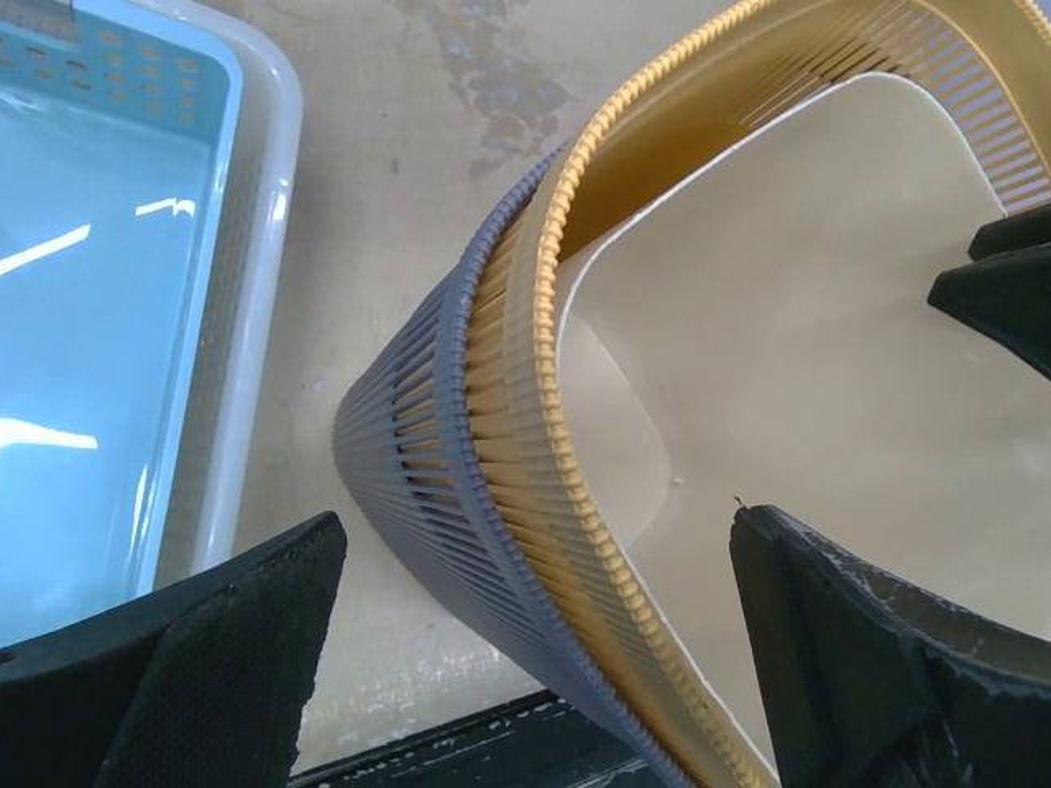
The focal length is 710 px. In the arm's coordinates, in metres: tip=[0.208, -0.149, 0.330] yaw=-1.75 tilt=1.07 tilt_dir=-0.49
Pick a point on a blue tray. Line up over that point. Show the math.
Blue tray: at (78, 329)
Spot straight below the gripper: (550, 520)
Gap right in the image ~ -0.122 m
Gap up in the image ~ 0.091 m
Image right, in the arm's axes = (cos(yaw), sin(yaw)) = (cos(-1.75), sin(-1.75)) = (-0.178, -0.984)
Image up, in the arm's axes = (-sin(yaw), cos(yaw)) = (0.984, -0.178)
Move = gap right * image right + gap up * image up = -0.122 * (-0.178, -0.984) + 0.091 * (0.984, -0.178) = (0.111, 0.104) m
Target = tip + move = (0.208, -0.149) + (0.111, 0.104) = (0.319, -0.045) m
Length of the move = sqrt(0.111**2 + 0.104**2) = 0.152 m
Lined up to begin with (within 0.02 m)? 0.152 >= 0.02, so no
